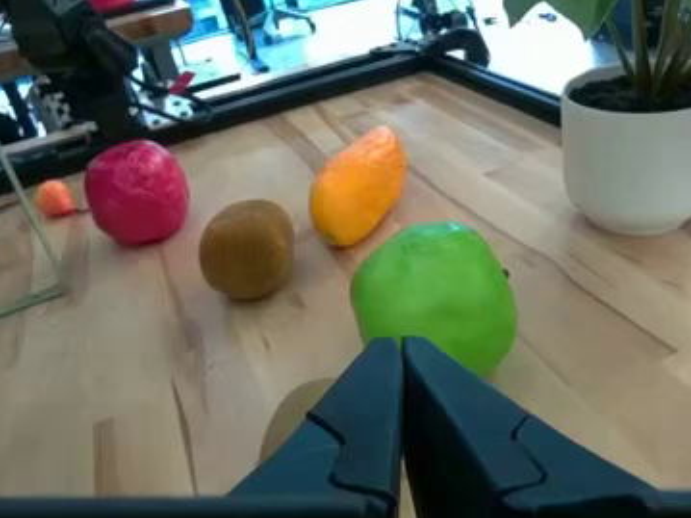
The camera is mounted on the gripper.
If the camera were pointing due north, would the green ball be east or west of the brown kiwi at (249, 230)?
east
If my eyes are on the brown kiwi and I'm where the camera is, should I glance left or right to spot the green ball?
right
